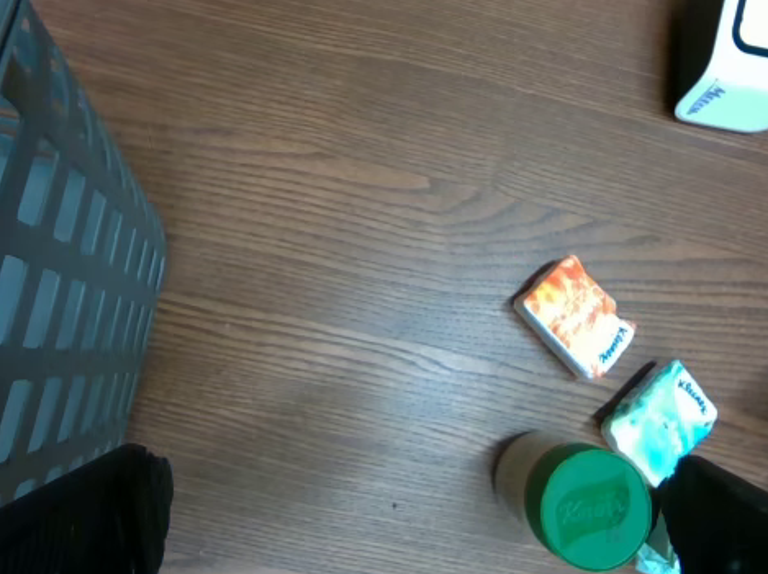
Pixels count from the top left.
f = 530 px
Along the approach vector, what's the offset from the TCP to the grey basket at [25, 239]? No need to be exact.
Approx. 8 cm.
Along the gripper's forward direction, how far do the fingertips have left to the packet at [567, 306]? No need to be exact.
The packet at [567, 306] is 25 cm ahead.
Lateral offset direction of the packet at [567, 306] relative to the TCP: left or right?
That's right.
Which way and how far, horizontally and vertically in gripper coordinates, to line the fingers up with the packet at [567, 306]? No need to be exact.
The gripper should go 11 cm to the right and 10 cm down.
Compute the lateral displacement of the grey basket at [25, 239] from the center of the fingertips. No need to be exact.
11 cm to the left, more or less.
